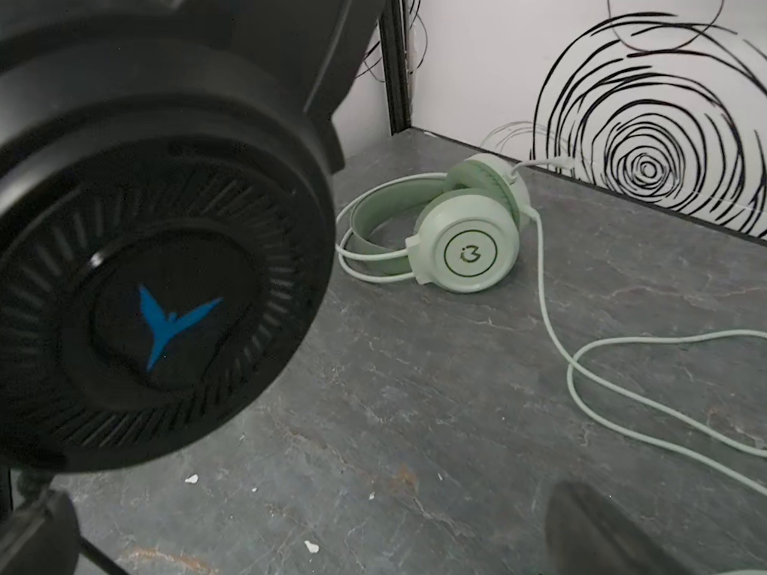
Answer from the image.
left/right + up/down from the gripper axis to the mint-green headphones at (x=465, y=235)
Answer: Aligning the claw with the mint-green headphones at (x=465, y=235) in the end effector's frame takes 15.6 centimetres right and 14.5 centimetres down.
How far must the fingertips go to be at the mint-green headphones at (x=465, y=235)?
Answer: Measured at the fingertips, my distance to the mint-green headphones at (x=465, y=235) is 42.6 centimetres.
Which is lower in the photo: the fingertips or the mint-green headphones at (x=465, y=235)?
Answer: In the photo, the fingertips appear lower than the mint-green headphones at (x=465, y=235).
